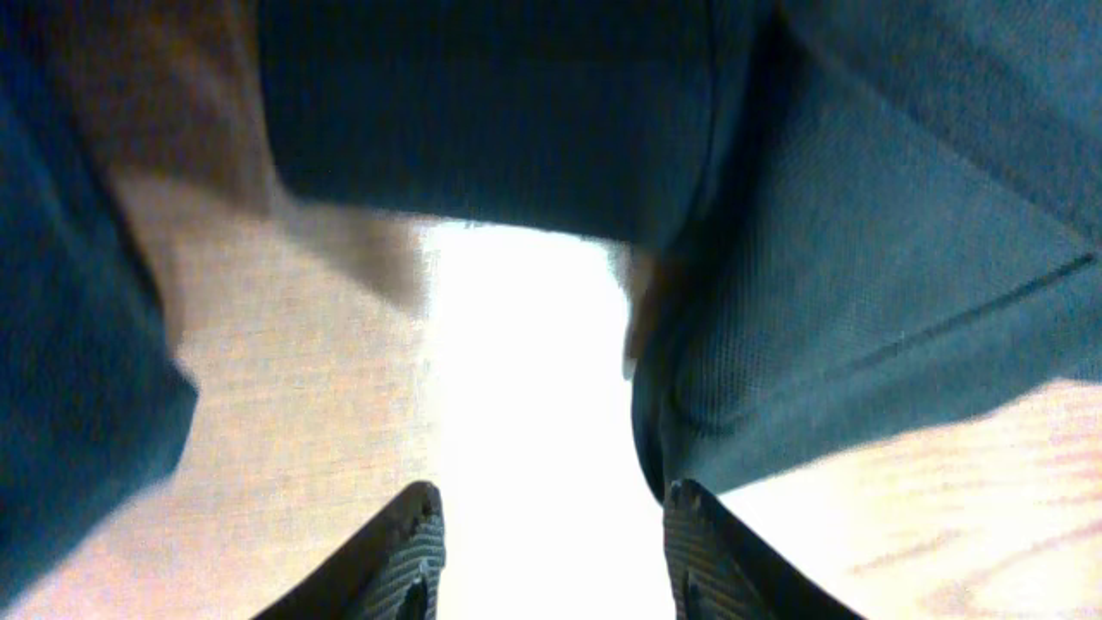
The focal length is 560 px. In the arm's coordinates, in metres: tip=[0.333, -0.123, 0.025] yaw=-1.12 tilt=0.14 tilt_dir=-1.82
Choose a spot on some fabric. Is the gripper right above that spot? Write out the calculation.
Fabric: pixel (97, 395)
Going straight down, the gripper lands at: (534, 376)
Offset right in the image ≈ -0.051 m
Offset up in the image ≈ 0.039 m (measured in the arm's xy plane; from this camera angle, the point appears below the landing spot)
Image right, in the arm's axes = (cos(yaw), sin(yaw)) = (cos(-1.12), sin(-1.12)) = (0.436, -0.900)
Image up, in the arm's axes = (-sin(yaw), cos(yaw)) = (0.900, 0.436)
Move = offset right * image right + offset up * image up = -0.051 * (0.436, -0.900) + 0.039 * (0.900, 0.436) = (0.013, 0.063) m
Target = tip + move = (0.333, -0.123) + (0.013, 0.063) = (0.346, -0.060) m
Distance to move = sqrt(0.013^2 + 0.063^2) = 0.064 m
Lined up (within 0.02 m)? 0.064 >= 0.02, so no
